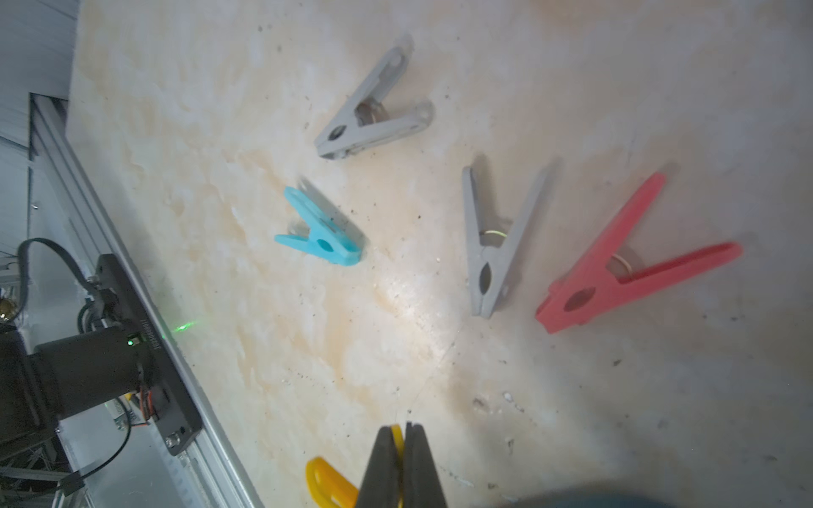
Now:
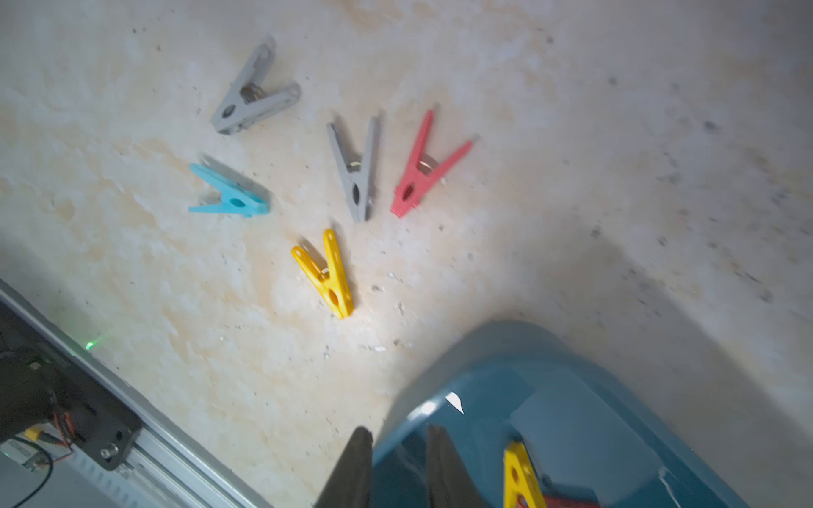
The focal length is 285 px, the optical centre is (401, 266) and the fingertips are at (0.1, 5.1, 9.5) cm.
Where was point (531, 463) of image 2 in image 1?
out of view
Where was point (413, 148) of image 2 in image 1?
[607, 231]
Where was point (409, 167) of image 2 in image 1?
[591, 260]
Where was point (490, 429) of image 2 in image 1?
out of view
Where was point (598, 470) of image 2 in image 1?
out of view
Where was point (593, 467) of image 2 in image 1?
out of view
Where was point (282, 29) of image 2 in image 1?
[427, 26]
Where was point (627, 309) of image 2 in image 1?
out of view
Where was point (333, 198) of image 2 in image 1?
[446, 268]
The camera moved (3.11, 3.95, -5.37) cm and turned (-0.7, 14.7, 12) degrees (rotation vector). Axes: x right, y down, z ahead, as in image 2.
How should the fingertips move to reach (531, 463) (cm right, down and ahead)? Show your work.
In image 1: out of view, so can't triangulate
Estimated depth ≈ 18.7 cm
Right of the camera ≈ 8.6 cm
Down from the camera ≈ 12.1 cm
Offset = (right, down, depth) − fingertips = (8.6, 12.1, 18.7) − (0.1, 5.1, 9.5) = (8.5, 7.0, 9.2) cm
Would the fingertips close on that exact spot? no
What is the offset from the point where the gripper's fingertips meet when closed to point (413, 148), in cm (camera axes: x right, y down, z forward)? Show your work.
In image 1: (607, 231)
Lens distortion: small
Without the rotation = (607, 231) rotated by (0.7, -14.7, -12) degrees = (502, 202)
Shift in x = 502 − 413 = 89 px
Pixels from centre = 502 − 401 = 101 px
Depth = (focal length × move right − pixels from centre × move ahead) ÷ shift = (285 × 3.11 − 101 × (-5.37)) ÷ 89 = (886.35 − (-542.37)) ÷ 89 = 1428.72 ÷ 89 = 16.1 cm
Right of the camera ≈ 0.7 cm
Down from the camera ≈ -6.2 cm
Offset = (right, down, depth) − fingertips = (0.7, -6.2, 16.1) − (0.1, 5.1, 9.5) = (0.6, -11.3, 6.6) cm
Would the fingertips close on that exact spot? no
